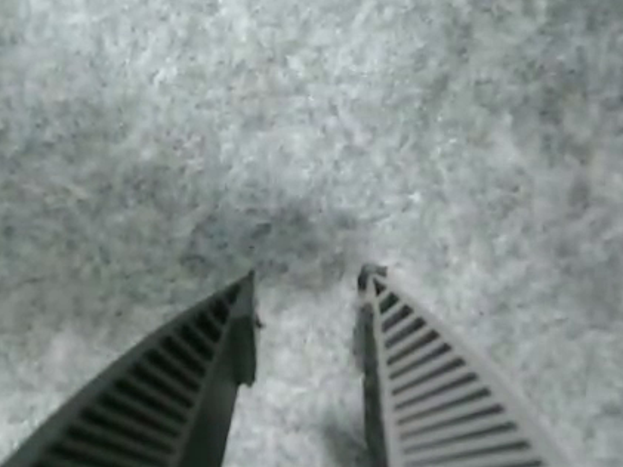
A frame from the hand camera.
### Is the point at (x=105, y=212) farther from the camera than the point at (x=71, y=451)? True or false?
true

### Report the depth value at the point at (x=607, y=253). Use cm. Roughly is fine.
14

### What's the depth of the point at (x=335, y=161) in this frame, in cm? Roughly is fine.
14

### Guess how far the point at (x=21, y=52) is from the lens. Use cm. Roughly is fine.
14

### Estimate the distance from the camera to the point at (x=518, y=39). Use cm. Roughly is fine.
14

### Looking at this photo, what's the depth of the point at (x=526, y=364), in cm? Roughly is fine.
14

